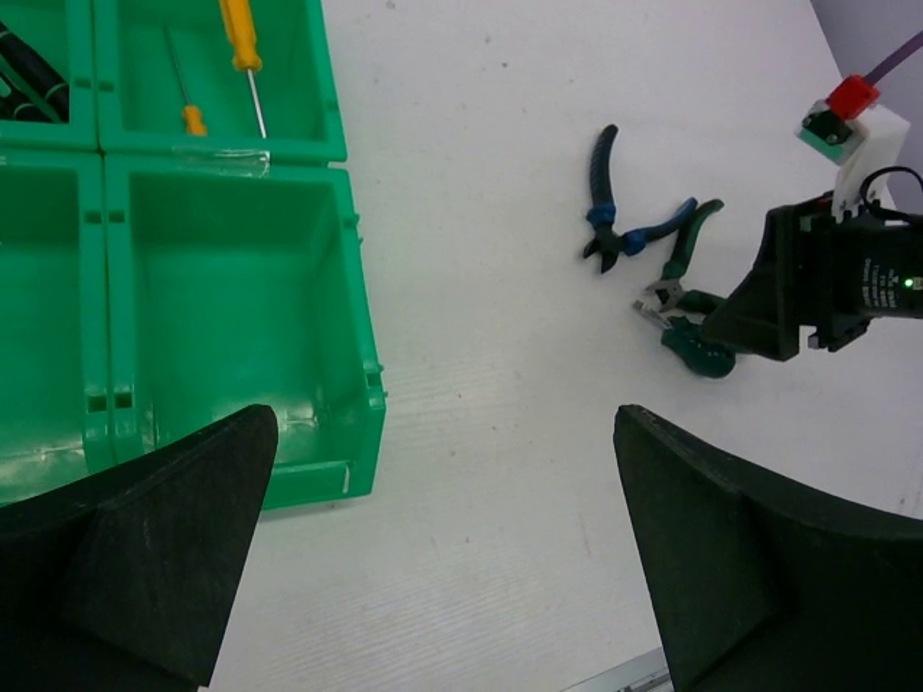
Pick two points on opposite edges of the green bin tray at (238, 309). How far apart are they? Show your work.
Actual size ≈ 11.6 cm
Edges: (111, 334), (369, 325)
Size in the image = √((369 - 111)² + (334 - 325)²) = 258 px
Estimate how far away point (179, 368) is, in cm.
32.1
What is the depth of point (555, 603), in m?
0.375
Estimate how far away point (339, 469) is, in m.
0.298
